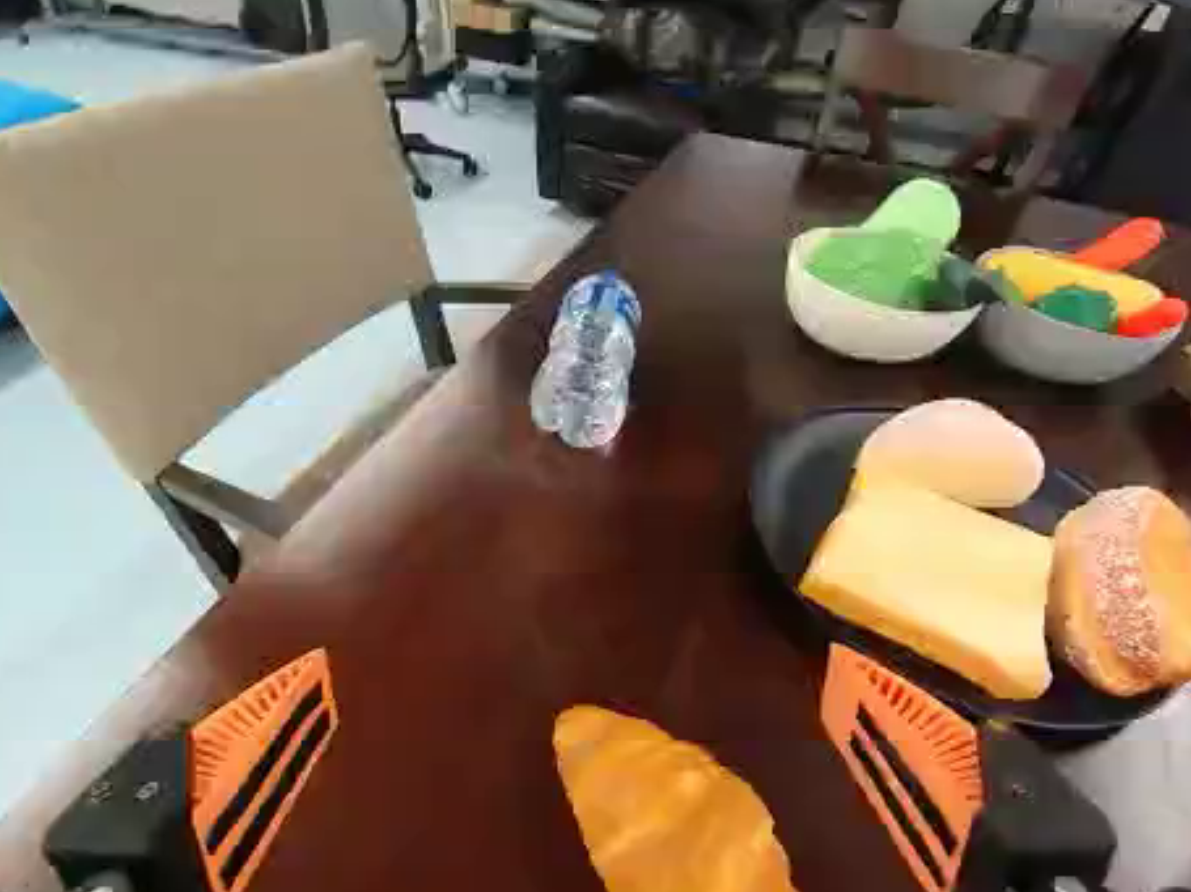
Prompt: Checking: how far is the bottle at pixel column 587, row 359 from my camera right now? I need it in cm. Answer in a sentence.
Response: Relative to the camera, the bottle at pixel column 587, row 359 sits at a depth of 42.6 cm.

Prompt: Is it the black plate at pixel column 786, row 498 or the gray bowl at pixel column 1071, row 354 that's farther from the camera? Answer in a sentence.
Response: For the black plate at pixel column 786, row 498 versus the gray bowl at pixel column 1071, row 354, the deeper object is the gray bowl.

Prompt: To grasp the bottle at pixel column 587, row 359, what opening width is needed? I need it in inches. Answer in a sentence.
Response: In reality, the bottle at pixel column 587, row 359 is 2.4 in wide.

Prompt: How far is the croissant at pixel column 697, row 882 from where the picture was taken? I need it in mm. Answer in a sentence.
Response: The camera sees the croissant at pixel column 697, row 882 at a depth of 210 mm.

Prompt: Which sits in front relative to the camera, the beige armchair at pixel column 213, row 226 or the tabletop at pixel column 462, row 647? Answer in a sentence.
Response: Looking at the beige armchair at pixel column 213, row 226 and the tabletop at pixel column 462, row 647, what sits nearer the lens is the tabletop.

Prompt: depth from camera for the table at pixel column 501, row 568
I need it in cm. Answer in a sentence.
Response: In camera coordinates, the table at pixel column 501, row 568 has a depth of 34.9 cm.

